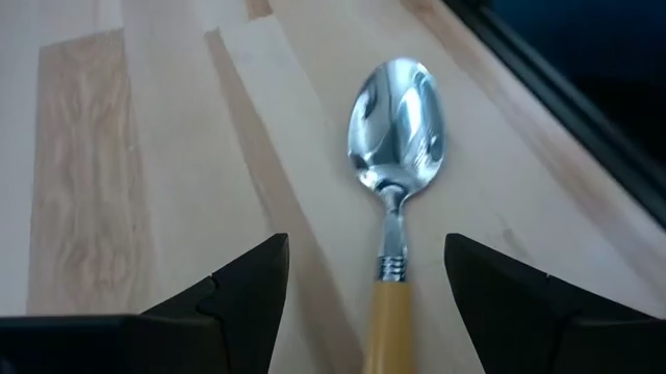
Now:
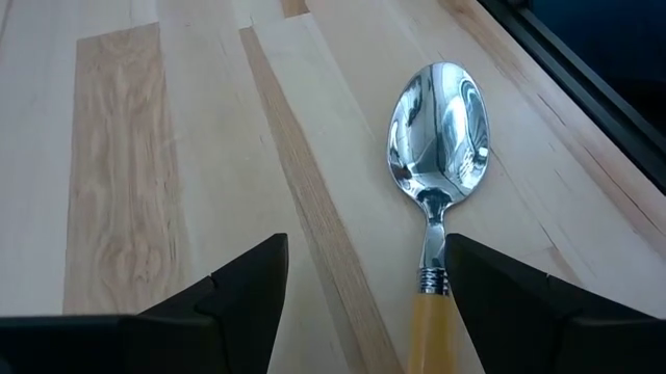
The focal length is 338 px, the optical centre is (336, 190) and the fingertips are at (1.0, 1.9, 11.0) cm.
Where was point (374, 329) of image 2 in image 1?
[337, 319]
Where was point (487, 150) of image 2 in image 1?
[438, 137]
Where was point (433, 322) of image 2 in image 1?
[392, 309]
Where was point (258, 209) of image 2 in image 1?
[224, 211]
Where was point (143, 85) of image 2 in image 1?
[107, 92]
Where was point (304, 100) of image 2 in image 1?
[268, 100]
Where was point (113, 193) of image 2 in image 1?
[77, 200]
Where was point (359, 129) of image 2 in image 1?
[322, 125]
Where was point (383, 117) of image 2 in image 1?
[345, 113]
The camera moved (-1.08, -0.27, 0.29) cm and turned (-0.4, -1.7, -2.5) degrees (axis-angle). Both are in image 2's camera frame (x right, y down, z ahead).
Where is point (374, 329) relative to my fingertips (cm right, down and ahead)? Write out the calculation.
In image 1: (337, 319)
Lens distortion: small
Corrected for the turn = (337, 319) rotated by (0.4, 1.7, 2.5) degrees = (341, 316)
Shift in x = 341 − 374 = -33 px
Pixels from centre = 341 − 336 = 5 px
Depth = (focal length × move right − pixels from centre × move ahead) ÷ shift = (338 × (-1.08) − 5 × 0.29) ÷ (-33) = (-365.04 − 1.45) ÷ (-33) = -366.49 ÷ (-33) = 11.1 cm
Right of the camera = (x − centre x) × depth ÷ focal length = (374 − 336) × 11.1 ÷ 338 = 1.2 cm
Down from the camera = (y − centre y) × depth ÷ focal length = (329 − 190) × 11.1 ÷ 338 = 4.6 cm
From the fingertips = (right, down, depth) − fingertips = (1.2, 4.6, 11.1) − (1.0, 1.9, 11.0) = (0.2, 2.7, 0.1) cm
Between the fingers? no
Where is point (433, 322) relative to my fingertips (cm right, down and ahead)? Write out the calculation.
In image 1: (392, 309)
Lens distortion: small
Corrected for the turn = (392, 309) rotated by (0.4, 1.7, 2.5) degrees = (397, 310)
Shift in x = 397 − 433 = -36 px
Pixels from centre = 397 − 336 = 61 px
Depth = (focal length × move right − pixels from centre × move ahead) ÷ shift = (338 × (-1.08) − 61 × 0.29) ÷ (-36) = (-365.04 − 17.69) ÷ (-36) = -382.73 ÷ (-36) = 10.6 cm
Right of the camera = (x − centre x) × depth ÷ focal length = (433 − 336) × 10.6 ÷ 338 = 3.0 cm
Down from the camera = (y − centre y) × depth ÷ focal length = (322 − 190) × 10.6 ÷ 338 = 4.1 cm
From the fingertips = (right, down, depth) − fingertips = (3.0, 4.1, 10.6) − (1.0, 1.9, 11.0) = (2.0, 2.2, -0.4) cm
Between the fingers? no
